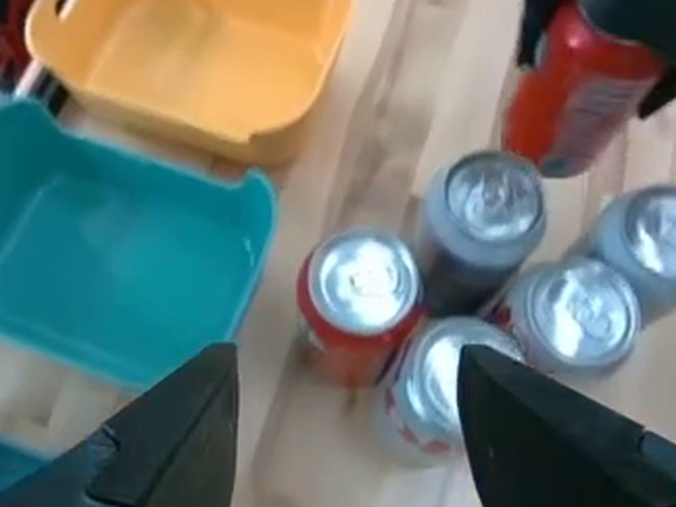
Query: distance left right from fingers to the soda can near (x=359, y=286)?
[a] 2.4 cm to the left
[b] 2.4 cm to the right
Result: [b]
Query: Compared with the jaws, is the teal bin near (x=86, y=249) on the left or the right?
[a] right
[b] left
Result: [b]
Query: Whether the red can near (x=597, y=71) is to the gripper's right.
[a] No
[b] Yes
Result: [b]
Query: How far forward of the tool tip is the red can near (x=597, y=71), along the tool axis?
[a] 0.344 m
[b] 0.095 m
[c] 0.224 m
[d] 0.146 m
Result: [c]
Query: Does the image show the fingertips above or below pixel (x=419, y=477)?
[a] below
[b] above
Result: [b]
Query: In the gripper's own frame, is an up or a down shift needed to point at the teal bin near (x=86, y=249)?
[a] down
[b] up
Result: [a]
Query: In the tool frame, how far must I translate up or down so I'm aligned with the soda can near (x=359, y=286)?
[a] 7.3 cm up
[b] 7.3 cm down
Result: [b]
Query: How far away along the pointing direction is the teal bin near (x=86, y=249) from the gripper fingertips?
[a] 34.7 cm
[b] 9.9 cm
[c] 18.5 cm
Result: [a]
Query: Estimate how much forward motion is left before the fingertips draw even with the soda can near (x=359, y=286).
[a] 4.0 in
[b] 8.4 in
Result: [b]
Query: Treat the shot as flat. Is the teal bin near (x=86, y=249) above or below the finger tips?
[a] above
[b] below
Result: [a]
